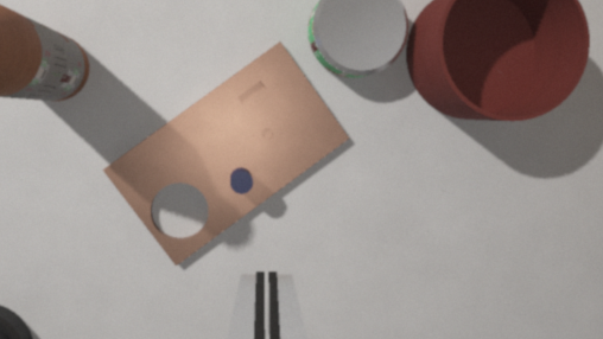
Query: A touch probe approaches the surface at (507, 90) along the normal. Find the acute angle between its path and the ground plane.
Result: about 90 deg
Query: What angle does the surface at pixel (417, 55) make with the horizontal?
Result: about 89 deg
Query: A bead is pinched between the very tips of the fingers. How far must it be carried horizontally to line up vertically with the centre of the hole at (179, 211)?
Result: about 7.5 cm
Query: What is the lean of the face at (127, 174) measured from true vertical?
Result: about 90 deg
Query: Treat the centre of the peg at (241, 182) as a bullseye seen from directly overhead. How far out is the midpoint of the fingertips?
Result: about 2.3 cm
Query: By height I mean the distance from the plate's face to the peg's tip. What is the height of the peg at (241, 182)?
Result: about 2.7 cm
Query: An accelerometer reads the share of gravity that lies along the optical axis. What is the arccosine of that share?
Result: about 11 deg
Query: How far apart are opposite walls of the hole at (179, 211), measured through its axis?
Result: about 5.2 cm
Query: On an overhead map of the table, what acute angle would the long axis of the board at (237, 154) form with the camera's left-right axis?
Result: about 36 deg
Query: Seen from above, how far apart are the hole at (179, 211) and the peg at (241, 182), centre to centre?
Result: about 6.3 cm
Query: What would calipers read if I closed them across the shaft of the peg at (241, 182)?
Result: about 2.0 cm
